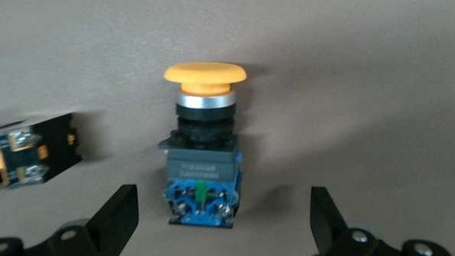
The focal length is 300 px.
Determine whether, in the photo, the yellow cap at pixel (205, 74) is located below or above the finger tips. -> above
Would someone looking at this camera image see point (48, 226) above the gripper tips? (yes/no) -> no
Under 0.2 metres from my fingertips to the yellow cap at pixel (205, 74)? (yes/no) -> yes
